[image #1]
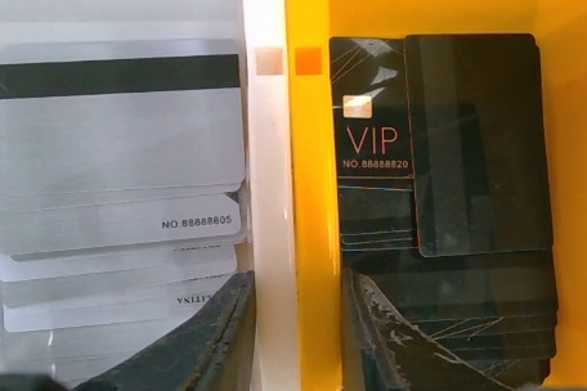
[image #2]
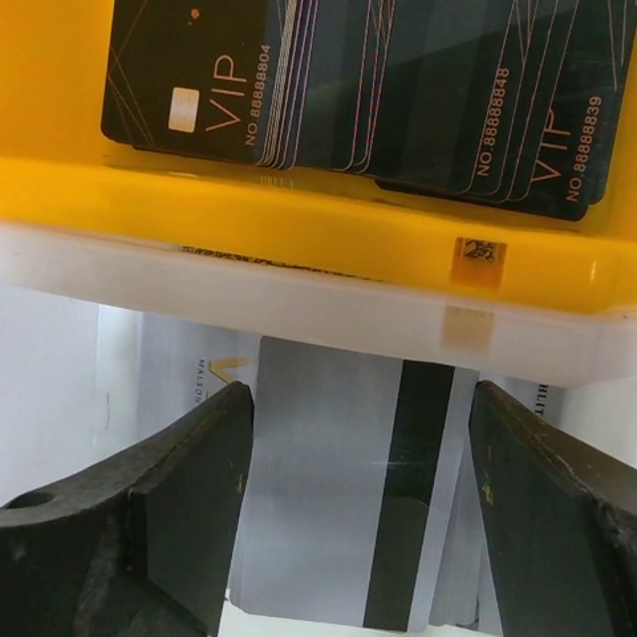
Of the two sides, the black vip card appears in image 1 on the right.
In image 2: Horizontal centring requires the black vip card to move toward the right.
